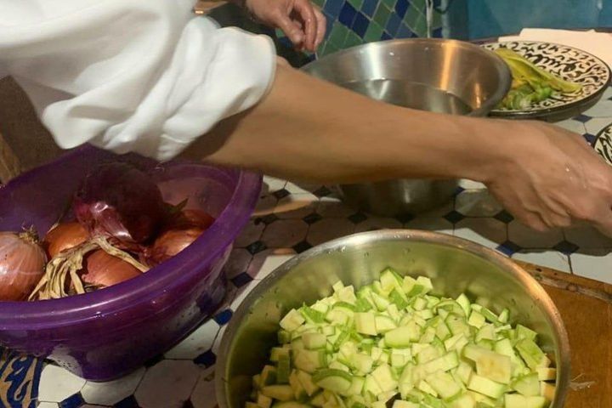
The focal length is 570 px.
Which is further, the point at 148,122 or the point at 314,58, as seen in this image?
the point at 314,58

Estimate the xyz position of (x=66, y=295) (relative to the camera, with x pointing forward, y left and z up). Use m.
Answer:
(0.58, 0.25, -0.09)

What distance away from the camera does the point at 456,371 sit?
57cm

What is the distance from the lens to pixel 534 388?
0.53m

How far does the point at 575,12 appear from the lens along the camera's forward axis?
4.33 feet

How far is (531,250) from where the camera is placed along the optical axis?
0.71 m

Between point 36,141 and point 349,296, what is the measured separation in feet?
1.87

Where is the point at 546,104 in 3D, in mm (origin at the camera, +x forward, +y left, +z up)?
(902, -381, 158)

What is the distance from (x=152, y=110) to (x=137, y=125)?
1cm

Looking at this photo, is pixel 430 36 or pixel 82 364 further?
pixel 430 36

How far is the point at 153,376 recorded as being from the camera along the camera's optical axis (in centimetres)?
66

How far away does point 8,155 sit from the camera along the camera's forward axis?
849mm

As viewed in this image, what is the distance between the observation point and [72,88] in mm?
363

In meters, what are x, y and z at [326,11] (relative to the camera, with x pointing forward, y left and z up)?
(1.17, -0.04, 0.39)

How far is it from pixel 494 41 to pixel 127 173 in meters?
0.81

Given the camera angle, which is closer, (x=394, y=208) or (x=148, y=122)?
(x=148, y=122)

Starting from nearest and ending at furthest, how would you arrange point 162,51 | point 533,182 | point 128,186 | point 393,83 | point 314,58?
point 162,51
point 533,182
point 128,186
point 393,83
point 314,58

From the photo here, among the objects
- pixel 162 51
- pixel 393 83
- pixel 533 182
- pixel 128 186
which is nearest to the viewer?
pixel 162 51

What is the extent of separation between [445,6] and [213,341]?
1.01 m

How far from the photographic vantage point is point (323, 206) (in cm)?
86

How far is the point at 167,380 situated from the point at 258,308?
0.48ft

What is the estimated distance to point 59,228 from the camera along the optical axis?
2.28 feet

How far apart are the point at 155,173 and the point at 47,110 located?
396mm
